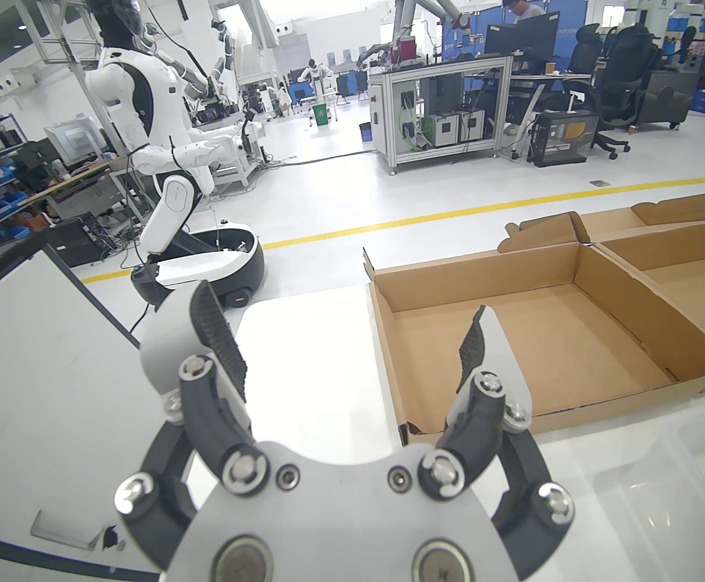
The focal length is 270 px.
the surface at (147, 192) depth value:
9.9 feet
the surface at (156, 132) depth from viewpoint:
3.6 feet
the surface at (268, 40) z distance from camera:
15.8 feet
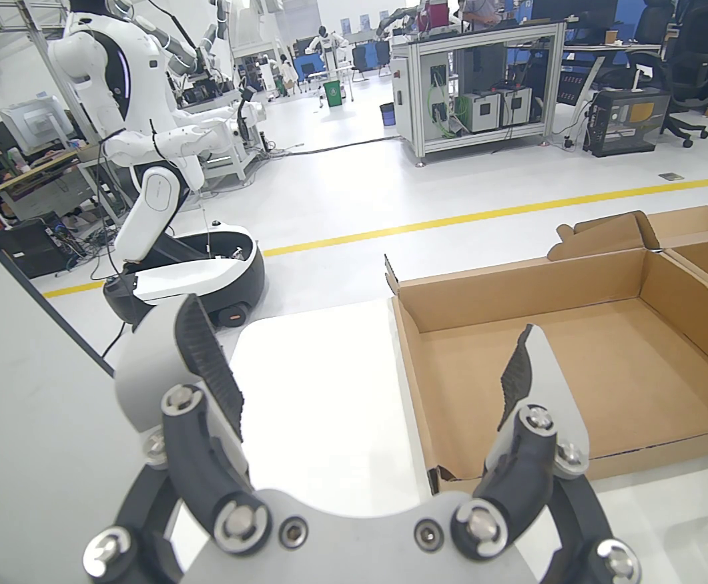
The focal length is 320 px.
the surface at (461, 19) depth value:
8.7 feet
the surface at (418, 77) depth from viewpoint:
8.4 feet
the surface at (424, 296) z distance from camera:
1.3 feet
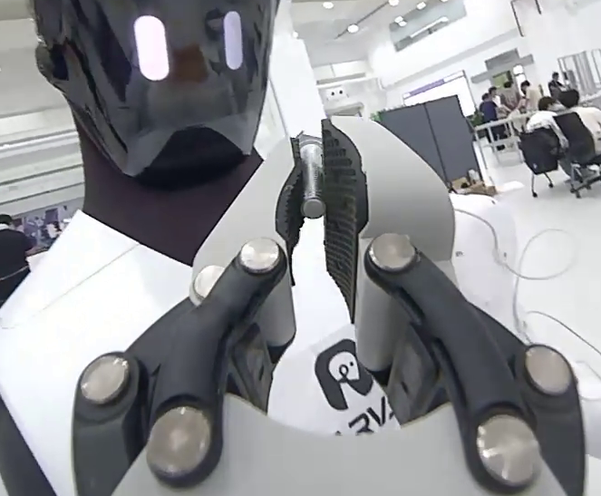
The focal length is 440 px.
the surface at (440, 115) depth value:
13.9 feet
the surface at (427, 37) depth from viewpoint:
20.6 feet
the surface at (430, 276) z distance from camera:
0.3 feet
